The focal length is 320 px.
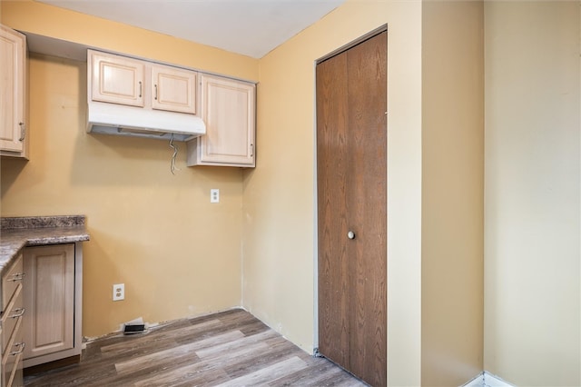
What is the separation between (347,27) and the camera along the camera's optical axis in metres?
1.91

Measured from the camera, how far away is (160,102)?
2.32 metres

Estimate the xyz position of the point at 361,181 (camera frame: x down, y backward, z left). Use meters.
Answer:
(-0.07, -1.85, -0.42)

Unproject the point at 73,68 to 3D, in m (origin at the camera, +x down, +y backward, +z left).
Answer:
(-0.92, -2.32, 1.59)

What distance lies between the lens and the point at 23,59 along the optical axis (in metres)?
1.90

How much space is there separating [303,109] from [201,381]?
6.14 ft

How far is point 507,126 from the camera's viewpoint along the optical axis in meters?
1.73

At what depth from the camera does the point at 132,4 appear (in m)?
1.98

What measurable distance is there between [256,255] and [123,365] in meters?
1.24

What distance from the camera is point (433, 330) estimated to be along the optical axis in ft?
5.20

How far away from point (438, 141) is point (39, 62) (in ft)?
8.73

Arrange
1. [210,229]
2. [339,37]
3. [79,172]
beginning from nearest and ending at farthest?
1. [339,37]
2. [79,172]
3. [210,229]

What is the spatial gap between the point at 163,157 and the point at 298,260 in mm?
1418

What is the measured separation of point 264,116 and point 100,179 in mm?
1384

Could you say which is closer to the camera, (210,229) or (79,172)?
(79,172)

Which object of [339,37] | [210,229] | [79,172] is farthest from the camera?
[210,229]

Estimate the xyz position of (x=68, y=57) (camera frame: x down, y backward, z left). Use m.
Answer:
(-0.98, -2.28, 1.61)

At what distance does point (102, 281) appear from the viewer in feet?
7.91

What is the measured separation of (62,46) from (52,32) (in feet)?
0.42

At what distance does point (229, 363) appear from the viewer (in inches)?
81.4

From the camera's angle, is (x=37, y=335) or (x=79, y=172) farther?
(x=79, y=172)

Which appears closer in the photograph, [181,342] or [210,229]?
[181,342]

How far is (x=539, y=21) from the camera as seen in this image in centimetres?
160
